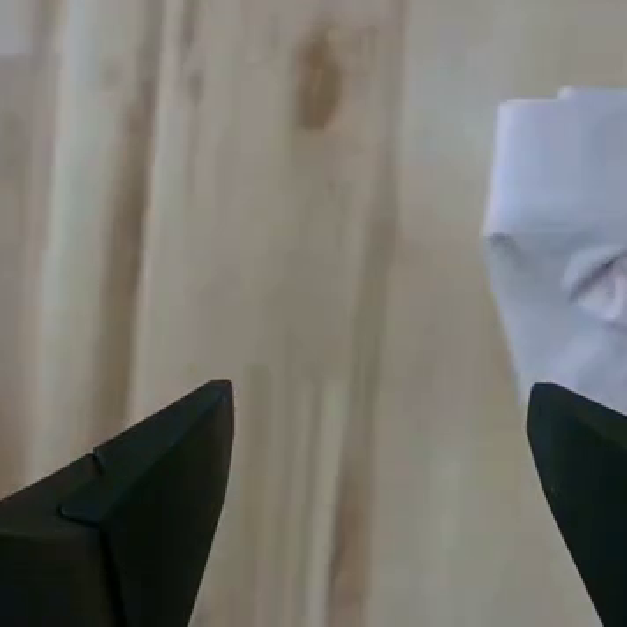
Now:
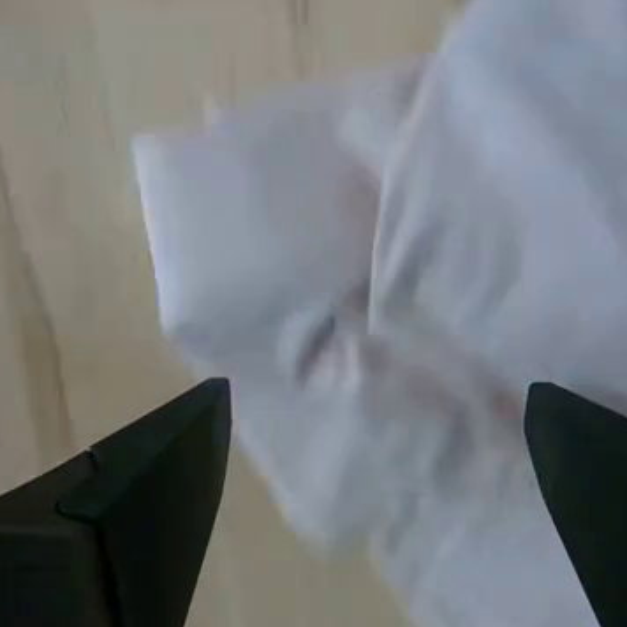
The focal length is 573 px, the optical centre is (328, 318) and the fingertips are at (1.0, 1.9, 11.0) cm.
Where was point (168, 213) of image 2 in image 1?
[516, 157]
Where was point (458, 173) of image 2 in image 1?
out of view
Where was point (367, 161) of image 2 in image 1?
out of view
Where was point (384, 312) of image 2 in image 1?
out of view
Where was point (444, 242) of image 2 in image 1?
out of view
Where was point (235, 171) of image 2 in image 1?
[575, 139]
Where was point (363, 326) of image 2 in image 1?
out of view
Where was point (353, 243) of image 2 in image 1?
out of view
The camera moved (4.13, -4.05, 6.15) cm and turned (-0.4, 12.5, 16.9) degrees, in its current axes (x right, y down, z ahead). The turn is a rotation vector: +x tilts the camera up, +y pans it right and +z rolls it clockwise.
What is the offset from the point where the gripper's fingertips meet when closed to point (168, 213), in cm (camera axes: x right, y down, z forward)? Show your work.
Match in image 1: (516, 157)
Lens distortion: small
Without the rotation = (516, 157) rotated by (0.4, -12.5, -16.9) degrees = (334, 130)
Disparity in x = 334 - 168 = 166 px
Pixels from centre = 334 - 328 = 6 px
Depth = (focal length * move right - pixels from centre * move ahead) / disparity = (573 * 4.13 - 6 * 6.15) / 166 = (2366.49 - 36.9) / 166 = 2329.59 / 166 = 14.0 cm
Right of the camera = (x - centre x) * depth / focal length = (168 - 328) * 14.0 / 573 = -3.9 cm
Down from the camera = (y - centre y) * depth / focal length = (213 - 318) * 14.0 / 573 = -2.6 cm
From the fingertips = (right, down, depth) - fingertips = (-3.9, -2.6, 14.0) - (1.0, 1.9, 11.0) = (-4.9, -4.5, 3.0) cm
Between the fingers? no
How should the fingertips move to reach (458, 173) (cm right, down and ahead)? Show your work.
Match in image 1: out of view, so can't triangulate
Estimated depth: about 12.0 cm
Right of the camera = (x - centre x) * depth / focal length = (458 - 328) * 12.0 / 573 = 2.7 cm
Down from the camera = (y - centre y) * depth / focal length = (173 - 318) * 12.0 / 573 = -3.0 cm
From the fingertips = (right, down, depth) - fingertips = (2.7, -3.0, 12.0) - (1.0, 1.9, 11.0) = (1.7, -4.9, 1.0) cm
Between the fingers? no
